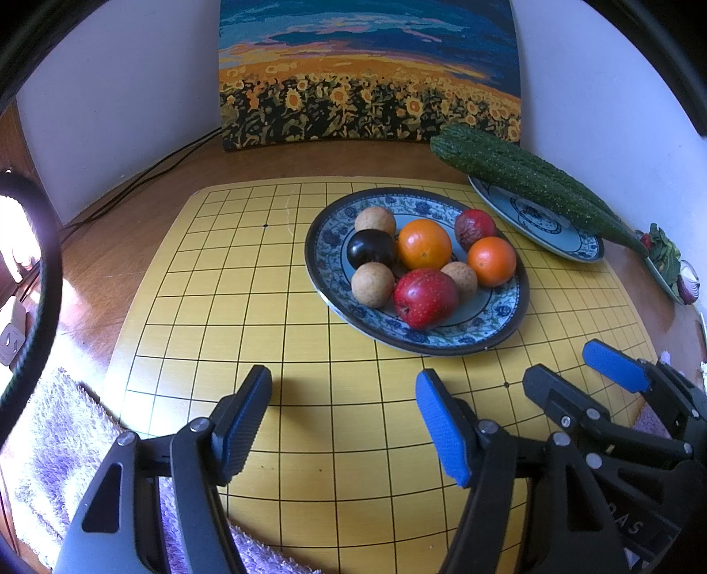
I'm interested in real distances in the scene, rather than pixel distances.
Point (x=168, y=117) lies at a distance from point (x=245, y=90) of about 14.0 cm.
The camera sees point (x=499, y=180) at a depth of 20.5 cm.
As for point (x=350, y=210) and point (x=168, y=117), the farther away is point (x=168, y=117).
